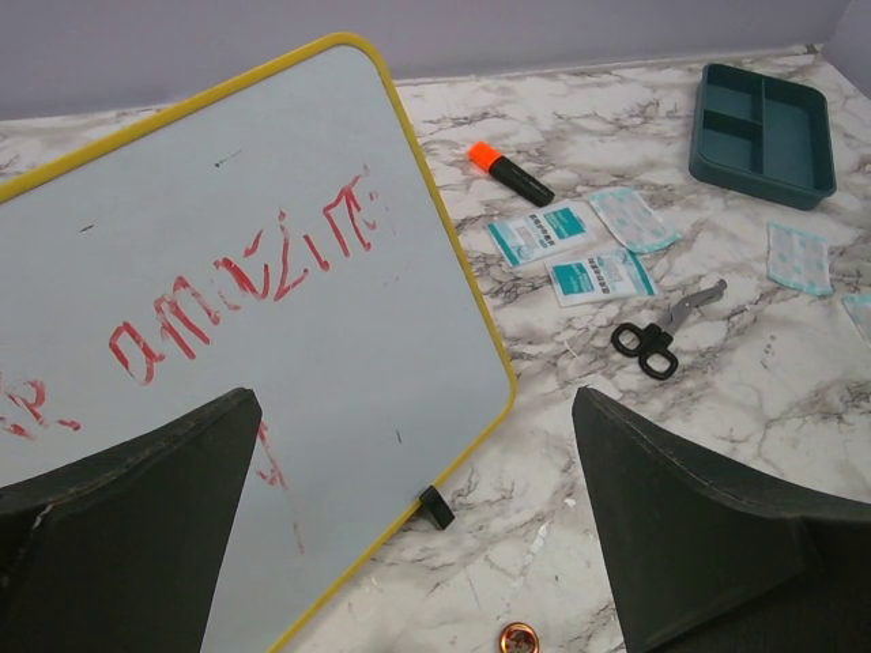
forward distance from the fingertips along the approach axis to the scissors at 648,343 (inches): 8.6
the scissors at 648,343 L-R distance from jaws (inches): 7.6 to the right
